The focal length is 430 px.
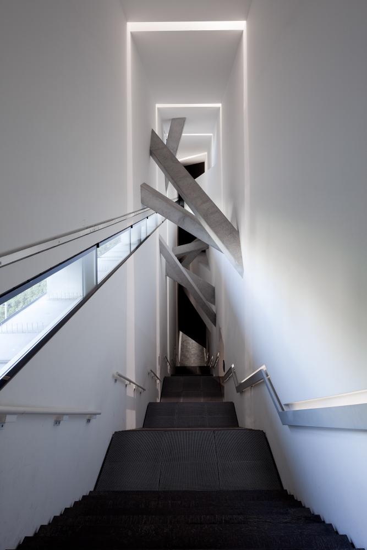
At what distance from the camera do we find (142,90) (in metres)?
6.99

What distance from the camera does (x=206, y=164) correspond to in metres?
15.2

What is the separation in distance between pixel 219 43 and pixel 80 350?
5.17 m

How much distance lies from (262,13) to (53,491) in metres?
4.82

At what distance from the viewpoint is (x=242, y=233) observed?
612 cm

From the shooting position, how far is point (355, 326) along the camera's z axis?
87.5 inches

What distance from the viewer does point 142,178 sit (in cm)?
692

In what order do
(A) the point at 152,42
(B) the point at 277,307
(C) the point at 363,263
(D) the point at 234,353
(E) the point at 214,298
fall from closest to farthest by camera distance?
(C) the point at 363,263, (B) the point at 277,307, (A) the point at 152,42, (D) the point at 234,353, (E) the point at 214,298

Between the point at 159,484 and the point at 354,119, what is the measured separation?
3411 millimetres

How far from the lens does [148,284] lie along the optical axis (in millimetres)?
7781

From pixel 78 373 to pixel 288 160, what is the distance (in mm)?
2317

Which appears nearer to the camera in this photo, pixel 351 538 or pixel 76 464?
pixel 351 538

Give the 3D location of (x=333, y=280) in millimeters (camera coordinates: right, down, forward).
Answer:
(873, 30, 2488)

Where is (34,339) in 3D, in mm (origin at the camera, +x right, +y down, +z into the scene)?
(-841, 365, 2414)

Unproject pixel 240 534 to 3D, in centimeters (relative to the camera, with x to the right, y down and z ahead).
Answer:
(31, 139, 229)

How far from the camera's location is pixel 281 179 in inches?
143

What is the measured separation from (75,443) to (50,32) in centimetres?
279

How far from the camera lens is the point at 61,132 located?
2.79 m

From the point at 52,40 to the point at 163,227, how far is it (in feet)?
30.0

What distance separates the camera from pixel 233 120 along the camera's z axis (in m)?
7.09

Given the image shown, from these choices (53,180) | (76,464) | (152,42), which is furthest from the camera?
(152,42)

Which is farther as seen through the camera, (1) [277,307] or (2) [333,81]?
(1) [277,307]

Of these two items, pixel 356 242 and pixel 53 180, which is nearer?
pixel 356 242
